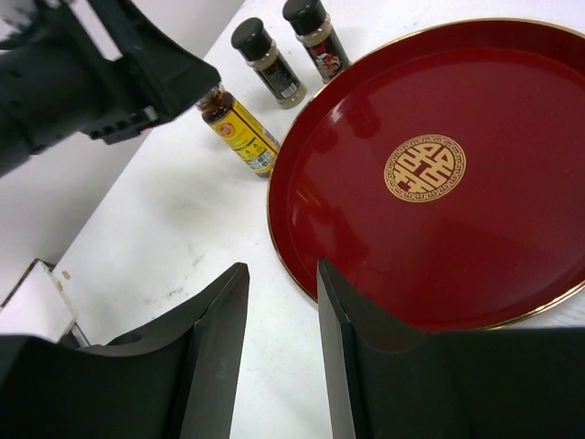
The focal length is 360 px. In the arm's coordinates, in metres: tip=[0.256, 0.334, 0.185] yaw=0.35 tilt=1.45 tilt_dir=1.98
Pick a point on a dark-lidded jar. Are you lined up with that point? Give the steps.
Dark-lidded jar: at (250, 38)
Spot straight below the gripper: (394, 348)
Offset right in the picture: about -0.070 m
Offset up in the picture: about 0.301 m
Picture right, in the arm's axes = (cos(yaw), sin(yaw)) = (cos(0.35), sin(0.35)) = (0.939, 0.343)
Picture up, in the arm's axes = (-sin(yaw), cos(yaw)) = (-0.343, 0.939)
Move = offset right * picture right + offset up * picture up = -0.070 * (0.939, 0.343) + 0.301 * (-0.343, 0.939) = (-0.169, 0.259) m
Target = tip + move = (0.256, 0.334) + (-0.169, 0.259) = (0.087, 0.593) m
Length of the move = sqrt((-0.169)^2 + 0.259^2) = 0.309 m
Lined up (within 0.02 m)? 0.309 >= 0.02, so no
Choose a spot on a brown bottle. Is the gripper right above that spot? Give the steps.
Brown bottle: at (224, 114)
Spot straight below the gripper: (394, 348)
Offset right in the picture: about -0.099 m
Offset up in the picture: about 0.207 m
Picture right, in the arm's axes = (cos(yaw), sin(yaw)) = (cos(0.35), sin(0.35)) = (0.939, 0.343)
Picture up, in the arm's axes = (-sin(yaw), cos(yaw)) = (-0.343, 0.939)
Move = offset right * picture right + offset up * picture up = -0.099 * (0.939, 0.343) + 0.207 * (-0.343, 0.939) = (-0.164, 0.160) m
Target = tip + move = (0.256, 0.334) + (-0.164, 0.160) = (0.092, 0.494) m
Length of the move = sqrt((-0.164)^2 + 0.160^2) = 0.229 m
Lined up (within 0.02 m)? 0.229 >= 0.02, so no
